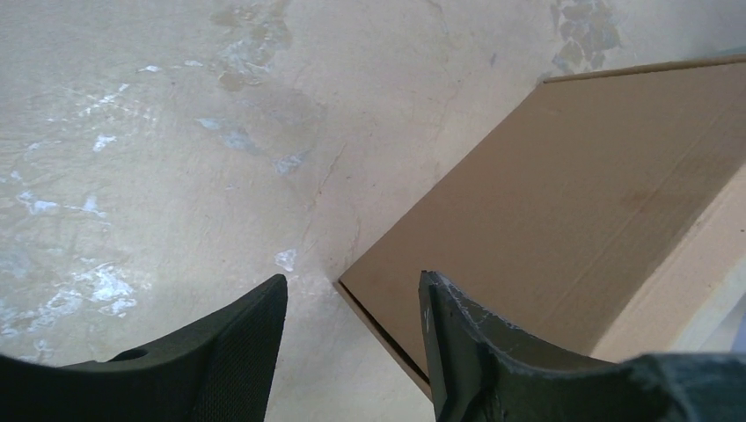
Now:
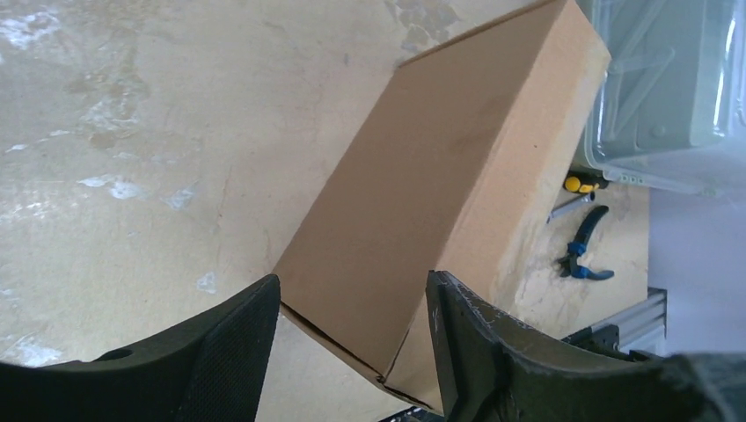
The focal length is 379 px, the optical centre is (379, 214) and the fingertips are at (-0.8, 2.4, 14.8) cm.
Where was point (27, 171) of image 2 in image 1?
[153, 96]
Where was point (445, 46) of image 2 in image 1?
[618, 74]
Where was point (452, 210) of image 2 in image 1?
[627, 280]
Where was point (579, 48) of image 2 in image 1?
out of view
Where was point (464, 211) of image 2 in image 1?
[644, 288]
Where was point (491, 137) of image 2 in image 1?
[696, 205]
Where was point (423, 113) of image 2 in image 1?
[581, 146]
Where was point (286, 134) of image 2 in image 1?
[410, 123]
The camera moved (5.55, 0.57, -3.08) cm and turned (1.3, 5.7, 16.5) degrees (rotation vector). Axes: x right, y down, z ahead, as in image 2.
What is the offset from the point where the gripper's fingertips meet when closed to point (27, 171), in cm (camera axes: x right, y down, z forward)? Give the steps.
In image 1: (153, 96)
Lens distortion: small
Without the rotation = (153, 96) rotated by (-1.3, -5.7, -16.5) degrees = (75, 176)
Disparity in x = 75 − 27 = 48 px
Pixels from centre = 75 − 379 = -304 px
Depth = (focal length × move right − pixels from centre × move ahead) / disparity = (379 × 5.55 − (-304) × (-3.08)) / 48 = (2103.45 − 936.32) / 48 = 1167.13 / 48 = 24.3 cm
Right of the camera ≈ -22.8 cm
Down from the camera ≈ -2.8 cm
From the fingertips = (right, down, depth) − fingertips = (-22.8, -2.8, 24.3) − (-0.8, 2.4, 14.8) = (-22.0, -5.2, 9.5) cm
Between the fingers? no
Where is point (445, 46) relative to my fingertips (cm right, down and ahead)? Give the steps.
In image 1: (618, 74)
Lens distortion: small
Without the rotation = (618, 74) rotated by (-1.3, -5.7, -16.5) degrees = (522, 37)
Disparity in x = 522 − 445 = 77 px
Pixels from centre = 522 − 379 = 143 px
Depth = (focal length × move right − pixels from centre × move ahead) / disparity = (379 × 5.55 − 143 × (-3.08)) / 77 = (2103.45 − (-440.44)) / 77 = 2543.89 / 77 = 33.0 cm
Right of the camera ≈ 5.8 cm
Down from the camera ≈ -14.8 cm
From the fingertips = (right, down, depth) − fingertips = (5.8, -14.8, 33.0) − (-0.8, 2.4, 14.8) = (6.6, -17.2, 18.2) cm
Between the fingers? no
